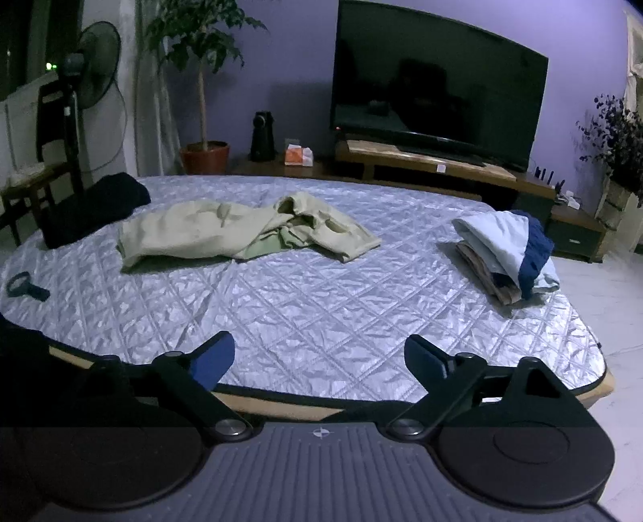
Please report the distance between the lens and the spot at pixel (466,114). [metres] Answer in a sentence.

The spot at pixel (466,114) is at a depth of 1.214 m.

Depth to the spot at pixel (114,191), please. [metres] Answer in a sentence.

The distance from the camera to the spot at pixel (114,191) is 0.606 m.

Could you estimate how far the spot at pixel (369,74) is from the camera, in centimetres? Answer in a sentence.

From the lens, the spot at pixel (369,74) is about 113.0 cm away.

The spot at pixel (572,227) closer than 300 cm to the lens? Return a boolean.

true

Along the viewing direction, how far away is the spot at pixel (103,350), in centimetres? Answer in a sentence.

The estimated depth of the spot at pixel (103,350) from the camera is 30.8 cm.

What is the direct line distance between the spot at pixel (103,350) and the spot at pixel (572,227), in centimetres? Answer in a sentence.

The straight-line distance between the spot at pixel (103,350) and the spot at pixel (572,227) is 218.9 cm.

